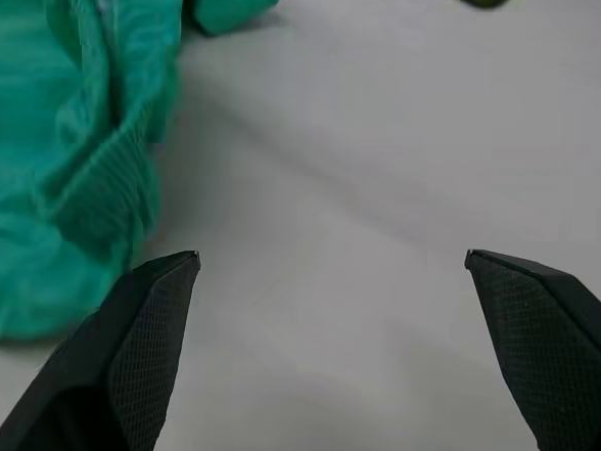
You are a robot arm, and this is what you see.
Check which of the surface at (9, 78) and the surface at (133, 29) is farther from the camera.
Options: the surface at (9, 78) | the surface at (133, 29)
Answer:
the surface at (9, 78)
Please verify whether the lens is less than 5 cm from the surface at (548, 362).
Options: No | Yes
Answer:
No
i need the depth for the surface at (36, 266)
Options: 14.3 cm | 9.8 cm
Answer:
14.3 cm
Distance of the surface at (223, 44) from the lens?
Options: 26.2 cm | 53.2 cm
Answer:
26.2 cm
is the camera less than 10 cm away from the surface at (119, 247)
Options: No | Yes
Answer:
No
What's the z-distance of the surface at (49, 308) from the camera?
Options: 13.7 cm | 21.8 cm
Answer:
13.7 cm
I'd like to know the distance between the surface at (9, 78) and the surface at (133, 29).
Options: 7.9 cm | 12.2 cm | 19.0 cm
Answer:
7.9 cm
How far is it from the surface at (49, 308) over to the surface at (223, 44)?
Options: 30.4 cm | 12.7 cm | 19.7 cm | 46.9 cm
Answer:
19.7 cm
